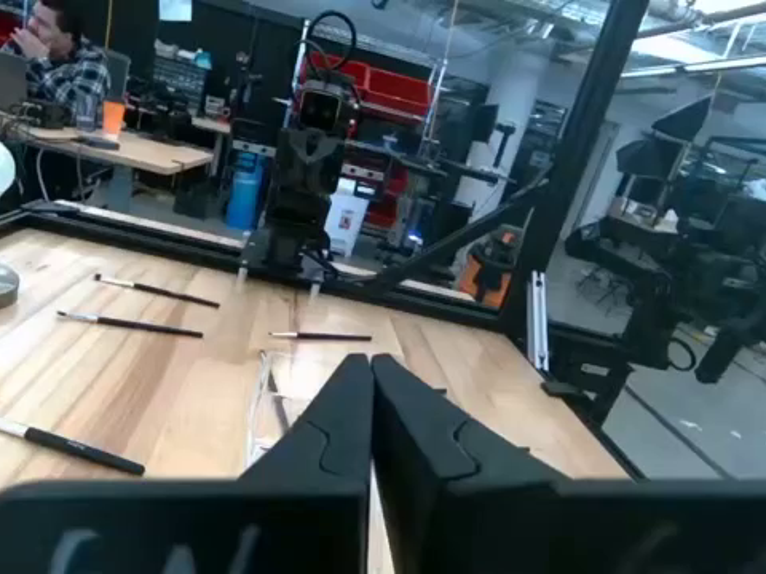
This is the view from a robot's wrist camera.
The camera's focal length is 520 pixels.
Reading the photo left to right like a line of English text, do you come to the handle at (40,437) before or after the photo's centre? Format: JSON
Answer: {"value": "before"}
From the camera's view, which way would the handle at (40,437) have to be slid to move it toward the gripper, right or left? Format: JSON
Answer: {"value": "right"}
